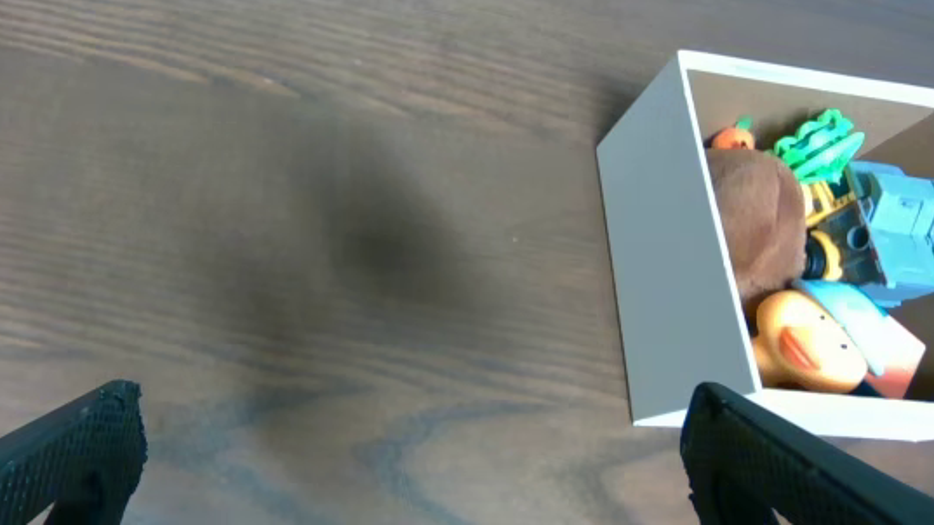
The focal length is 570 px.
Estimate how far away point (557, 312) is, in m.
0.341
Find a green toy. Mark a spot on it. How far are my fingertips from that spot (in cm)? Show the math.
Where the fingertips would meet: at (400, 413), depth: about 9.5 cm
Green toy: at (816, 152), depth: about 33.0 cm
Forward = object depth - fingertip depth = 33.0 - 9.5 = 23.5 cm
Right of the fingertips: about 24.3 cm
Down from the fingertips: about -7.0 cm
Straight-line distance = sqrt(forward^2 + right^2 + down^2) = sqrt(23.5^2 + 24.3^2 + (-7.0)^2) = 34.5 cm
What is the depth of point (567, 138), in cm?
40.2
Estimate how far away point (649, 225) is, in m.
0.320
